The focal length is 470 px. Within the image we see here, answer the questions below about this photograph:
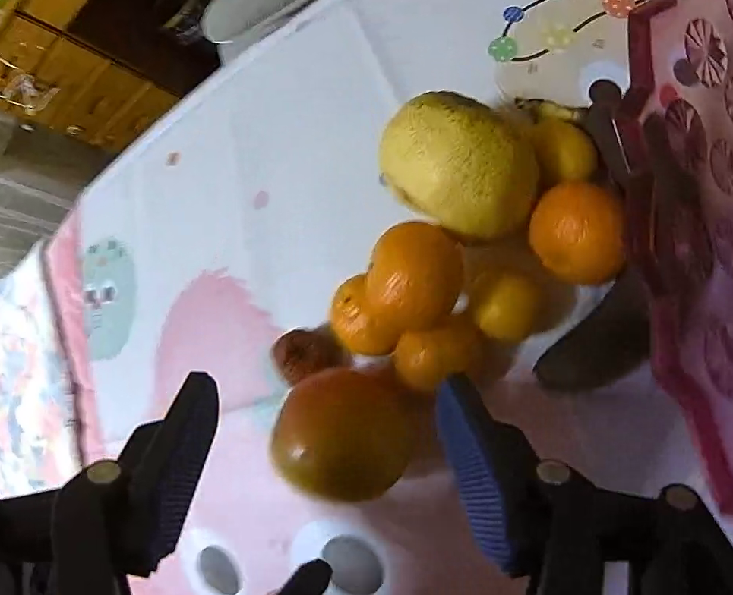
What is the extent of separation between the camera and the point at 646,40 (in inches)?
4.97

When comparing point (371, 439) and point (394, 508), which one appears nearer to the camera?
point (371, 439)

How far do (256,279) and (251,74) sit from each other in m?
0.160

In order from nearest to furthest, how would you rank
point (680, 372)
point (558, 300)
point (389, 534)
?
point (680, 372) < point (558, 300) < point (389, 534)

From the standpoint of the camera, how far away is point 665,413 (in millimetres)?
173

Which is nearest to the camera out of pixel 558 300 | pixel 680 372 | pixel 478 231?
pixel 680 372

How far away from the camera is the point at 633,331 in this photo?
0.542 feet

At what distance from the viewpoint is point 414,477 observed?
8.92 inches

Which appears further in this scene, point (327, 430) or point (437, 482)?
point (437, 482)

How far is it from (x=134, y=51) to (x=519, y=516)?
4.657 feet

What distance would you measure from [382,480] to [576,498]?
0.408 feet

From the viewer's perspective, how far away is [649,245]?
0.415 feet

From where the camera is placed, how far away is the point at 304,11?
0.296 meters

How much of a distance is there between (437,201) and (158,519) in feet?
0.472

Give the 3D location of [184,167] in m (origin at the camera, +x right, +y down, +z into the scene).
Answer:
(-0.143, -0.102, 0.337)

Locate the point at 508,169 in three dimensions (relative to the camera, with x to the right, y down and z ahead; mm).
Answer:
(54, -47, 165)

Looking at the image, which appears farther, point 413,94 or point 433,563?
point 413,94

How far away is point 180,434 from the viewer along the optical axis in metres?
0.090

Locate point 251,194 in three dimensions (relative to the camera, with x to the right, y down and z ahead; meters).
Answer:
(-0.077, -0.069, 0.299)

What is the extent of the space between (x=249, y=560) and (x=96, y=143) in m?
1.407

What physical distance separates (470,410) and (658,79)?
0.135 metres

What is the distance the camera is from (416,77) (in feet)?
0.817

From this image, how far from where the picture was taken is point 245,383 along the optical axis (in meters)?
0.284
